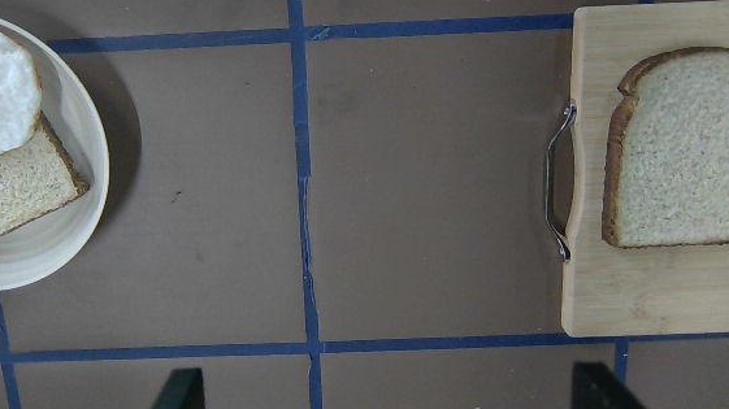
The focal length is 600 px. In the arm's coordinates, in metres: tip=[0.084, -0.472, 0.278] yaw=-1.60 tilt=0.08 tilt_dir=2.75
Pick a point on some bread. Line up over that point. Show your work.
Bread: pixel (678, 160)
Spot straight below the gripper: (368, 176)
Gap right in the picture ≈ 0.210 m
Gap up in the picture ≈ 0.013 m
Picture right, in the arm's axes = (cos(yaw), sin(yaw)) = (cos(-1.60), sin(-1.60)) = (-0.029, -1.000)
Picture up, in the arm's axes = (-sin(yaw), cos(yaw)) = (1.000, -0.029)
Move = gap right × picture right + gap up × picture up = 0.210 × (-0.029, -1.000) + 0.013 × (1.000, -0.029) = (0.007, -0.210) m
Goal = tip + move = (0.084, -0.472) + (0.007, -0.210) = (0.091, -0.682) m
Distance to move = √(0.007² + (-0.210)²) = 0.210 m
Lined up before the move (within 0.02 m)? 0.210 ≥ 0.02, so no
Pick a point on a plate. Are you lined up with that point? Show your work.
Plate: pixel (17, 259)
Spot straight below the gripper: (368, 176)
Gap right in the picture ≈ -0.258 m
Gap up in the picture ≈ -0.058 m
Picture right, in the arm's axes = (cos(yaw), sin(yaw)) = (cos(-1.60), sin(-1.60)) = (-0.029, -1.000)
Picture up, in the arm's axes = (-sin(yaw), cos(yaw)) = (1.000, -0.029)
Move = gap right × picture right + gap up × picture up = -0.258 × (-0.029, -1.000) + (-0.058) × (1.000, -0.029) = (-0.051, 0.260) m
Goal = tip + move = (0.084, -0.472) + (-0.051, 0.260) = (0.033, -0.212) m
Distance to move = √((-0.051)² + 0.260²) = 0.265 m
Lined up (within 0.02 m)? 0.265 ≥ 0.02, so no
